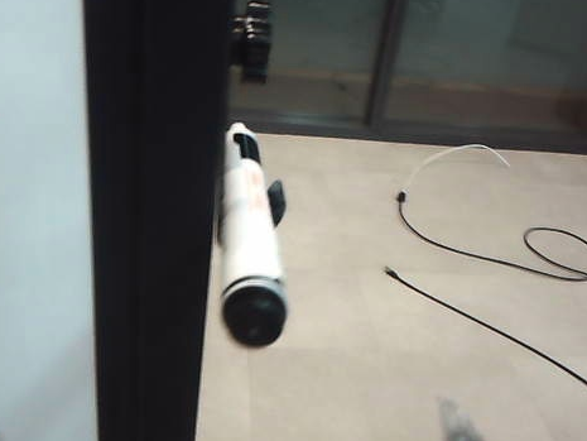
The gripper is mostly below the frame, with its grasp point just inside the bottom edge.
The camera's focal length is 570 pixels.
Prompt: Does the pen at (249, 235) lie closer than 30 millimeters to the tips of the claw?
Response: no

